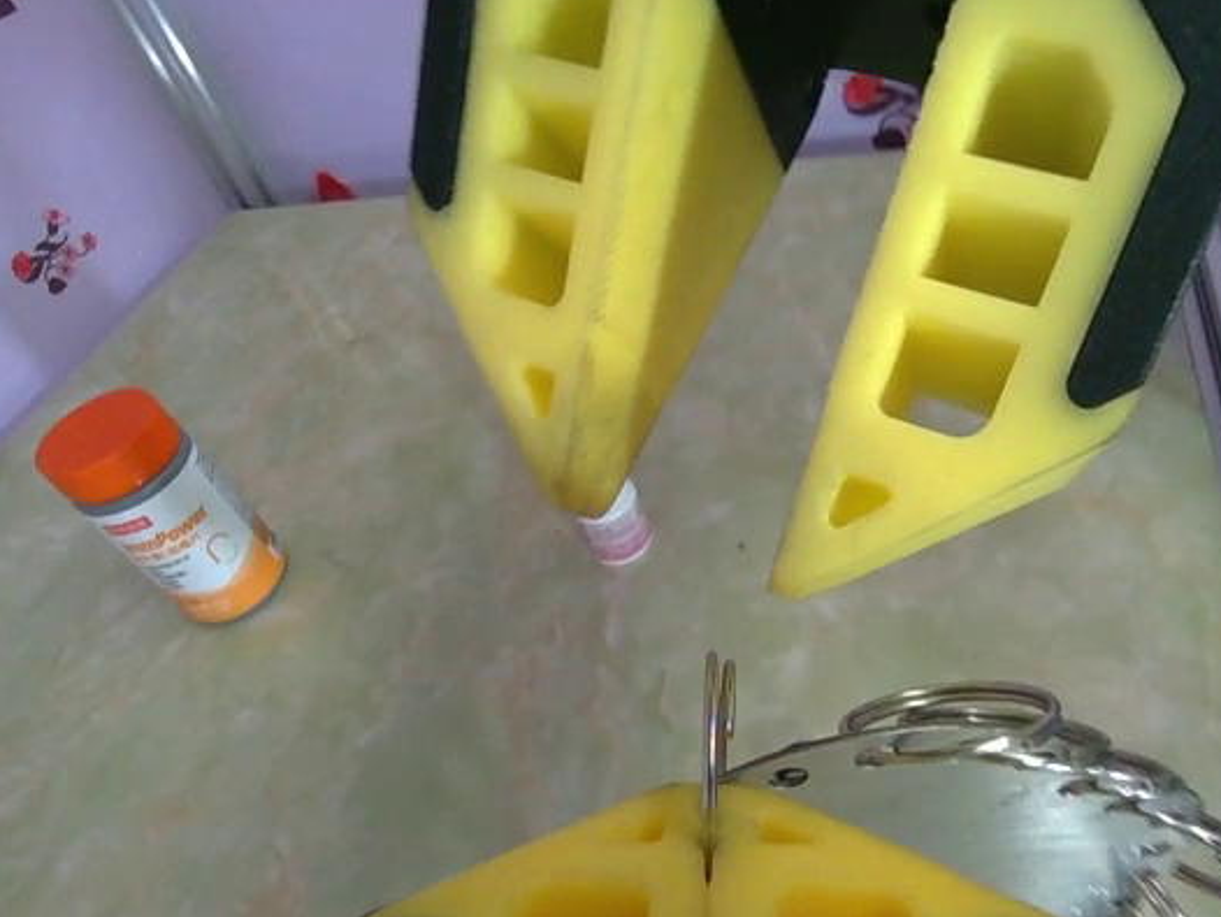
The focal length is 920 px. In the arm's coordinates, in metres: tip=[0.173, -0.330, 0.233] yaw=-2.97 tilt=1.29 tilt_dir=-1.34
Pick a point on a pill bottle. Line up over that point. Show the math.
Pill bottle: at (119, 456)
Where the gripper would land: below the image
Gap right in the image ≈ -0.267 m
Gap up in the image ≈ 0.217 m
Image right, in the arm's axes = (cos(yaw), sin(yaw)) = (cos(-2.97), sin(-2.97)) = (-0.985, -0.171)
Image up, in the arm's axes = (-sin(yaw), cos(yaw)) = (0.171, -0.985)
Move = gap right × image right + gap up × image up = -0.267 × (-0.985, -0.171) + 0.217 × (0.171, -0.985) = (0.300, -0.168) m
Goal = tip + move = (0.173, -0.330) + (0.300, -0.168) = (0.473, -0.498) m
Distance to move = √(0.300² + (-0.168)²) = 0.344 m
Lined up already (within 0.02 m)? 0.344 ≥ 0.02, so no
